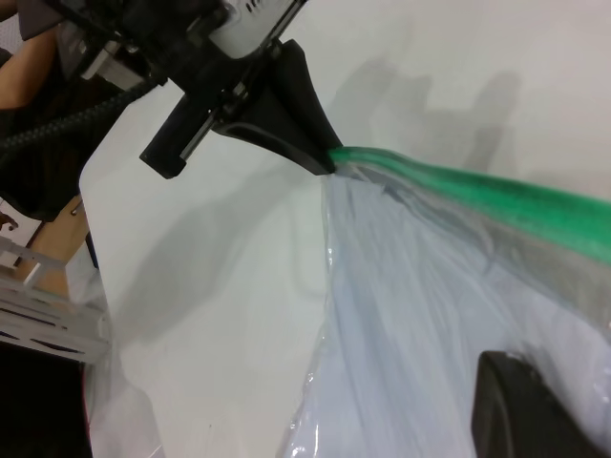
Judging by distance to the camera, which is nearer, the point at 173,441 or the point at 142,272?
the point at 173,441

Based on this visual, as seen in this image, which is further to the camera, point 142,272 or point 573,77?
point 142,272

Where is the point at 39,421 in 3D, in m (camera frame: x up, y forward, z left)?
(-0.359, 1.122, 0.499)

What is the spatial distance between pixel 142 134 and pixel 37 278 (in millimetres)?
905

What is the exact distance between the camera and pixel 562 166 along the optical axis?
0.332 metres

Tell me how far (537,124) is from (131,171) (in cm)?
53.2

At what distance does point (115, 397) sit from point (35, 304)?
273mm

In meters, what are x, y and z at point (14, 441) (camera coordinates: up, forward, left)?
(-0.381, 1.072, 0.523)

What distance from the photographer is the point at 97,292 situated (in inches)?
53.26

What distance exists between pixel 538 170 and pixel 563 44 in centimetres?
8.6

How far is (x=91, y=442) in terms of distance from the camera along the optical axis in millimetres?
1139

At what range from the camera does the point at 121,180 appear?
757 millimetres

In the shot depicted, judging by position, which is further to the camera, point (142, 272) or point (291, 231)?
point (142, 272)

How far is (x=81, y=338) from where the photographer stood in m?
1.210

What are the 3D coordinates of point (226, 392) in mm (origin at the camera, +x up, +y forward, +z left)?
(-128, 467, 59)

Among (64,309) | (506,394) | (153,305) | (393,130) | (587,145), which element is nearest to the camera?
(506,394)

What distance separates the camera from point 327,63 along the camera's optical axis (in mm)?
532

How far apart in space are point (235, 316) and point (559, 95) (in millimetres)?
298

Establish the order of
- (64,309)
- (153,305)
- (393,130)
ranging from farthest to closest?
(64,309)
(153,305)
(393,130)

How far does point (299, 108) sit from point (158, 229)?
393 mm

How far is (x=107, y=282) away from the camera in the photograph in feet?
2.242

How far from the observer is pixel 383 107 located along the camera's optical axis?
18.02 inches

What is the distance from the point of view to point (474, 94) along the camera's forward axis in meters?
0.397
